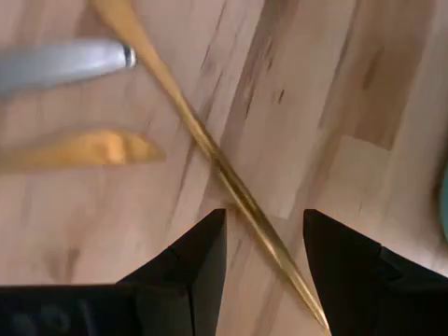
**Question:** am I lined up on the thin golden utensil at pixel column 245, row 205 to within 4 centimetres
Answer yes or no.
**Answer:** yes

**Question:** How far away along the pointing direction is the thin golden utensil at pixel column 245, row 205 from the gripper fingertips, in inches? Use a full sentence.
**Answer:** The approach-axis offset between the TCP and the thin golden utensil at pixel column 245, row 205 is 1.4 inches.

